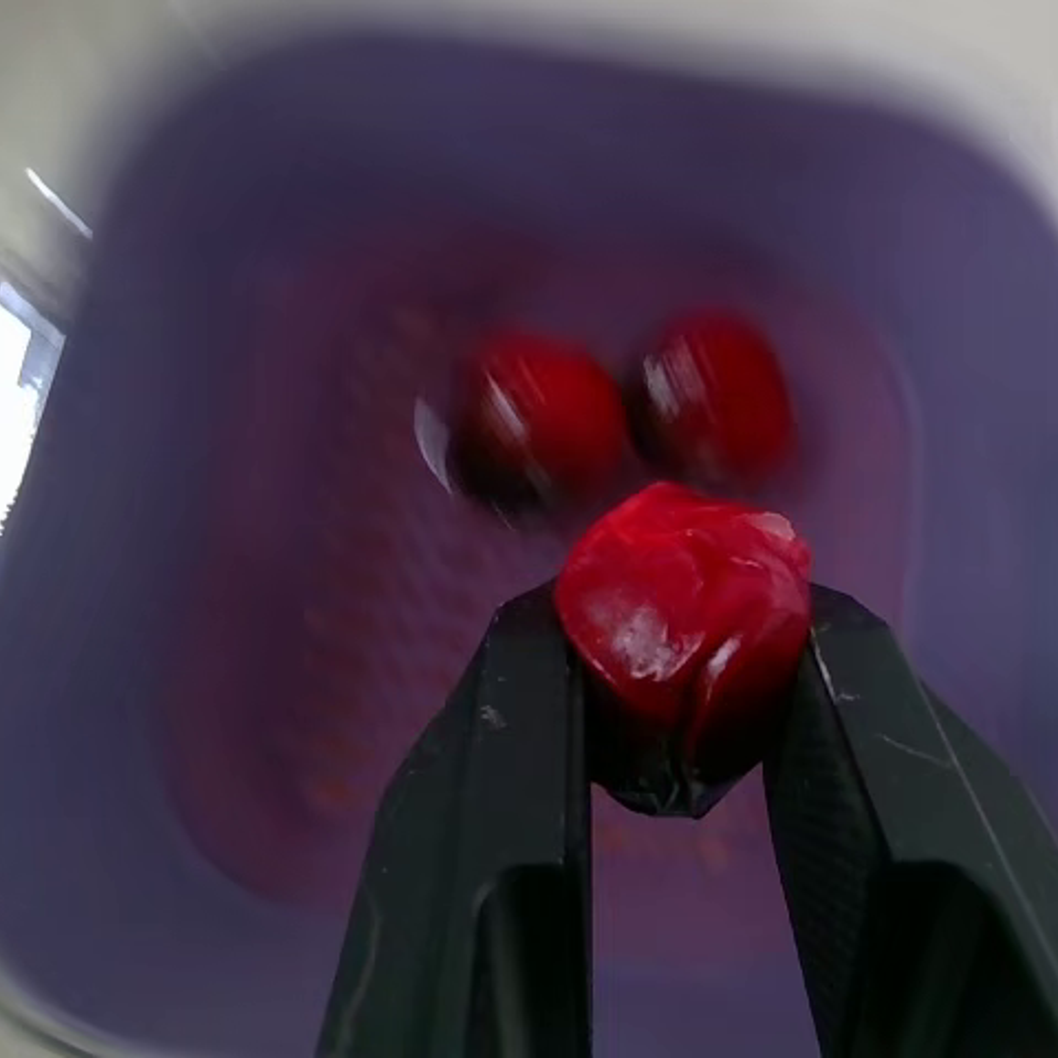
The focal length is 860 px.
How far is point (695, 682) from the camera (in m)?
0.07
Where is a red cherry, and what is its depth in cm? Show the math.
Location: (710, 408)
Opposite edges: (713, 311), (713, 481)
Apparent span = 481 - 311 = 170 px
Real span ≈ 3.3 cm
Distance from the camera = focal length * real span / apparent span = 860 * 3.3 / 170 = 16.7 cm
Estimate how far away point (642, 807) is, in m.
0.08
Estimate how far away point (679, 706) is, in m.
0.07
